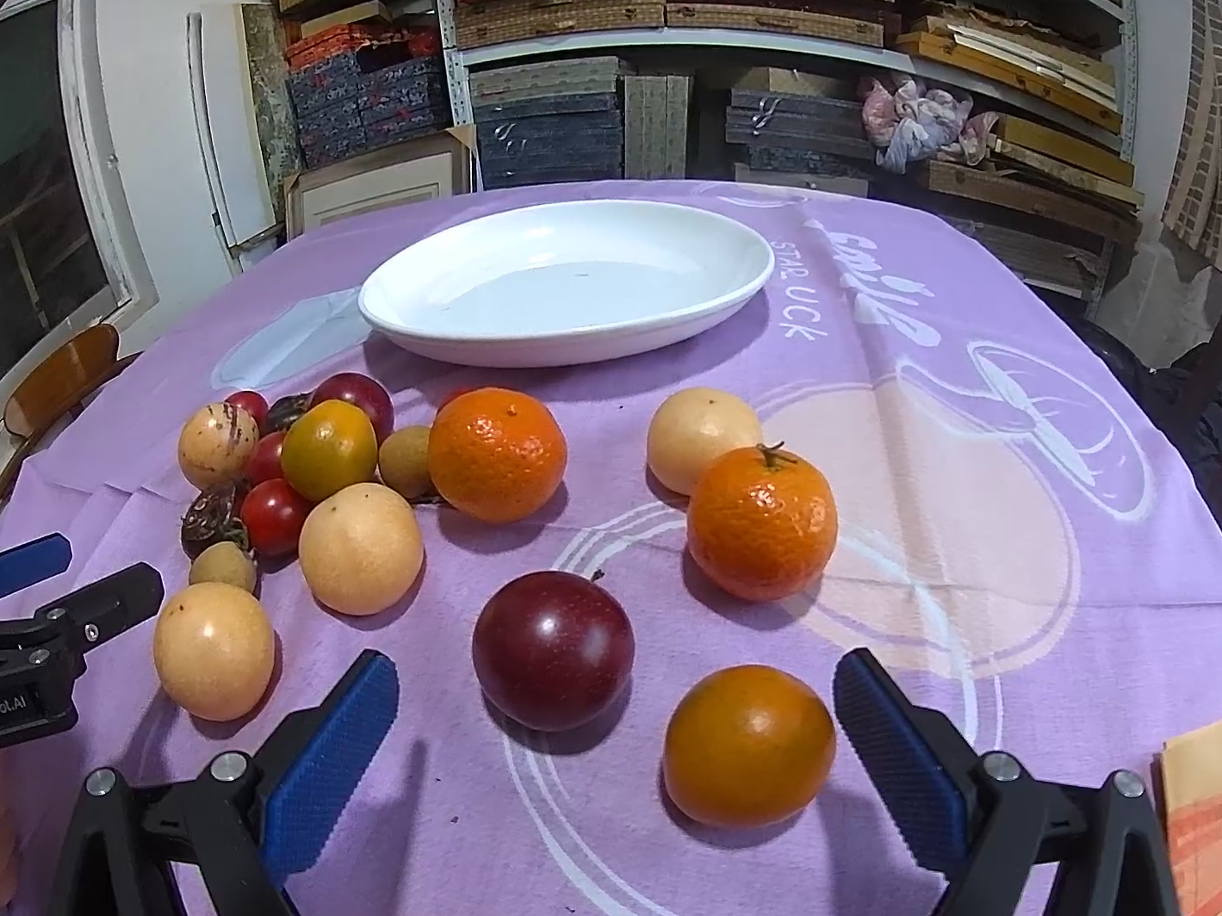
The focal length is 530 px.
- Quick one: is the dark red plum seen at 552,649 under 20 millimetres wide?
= no
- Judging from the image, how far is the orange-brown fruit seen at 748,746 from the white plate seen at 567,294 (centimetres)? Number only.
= 29
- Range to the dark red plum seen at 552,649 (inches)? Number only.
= 5
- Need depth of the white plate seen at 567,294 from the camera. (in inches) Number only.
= 12
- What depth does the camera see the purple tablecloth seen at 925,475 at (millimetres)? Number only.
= 193
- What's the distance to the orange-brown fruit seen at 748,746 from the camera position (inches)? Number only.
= 4
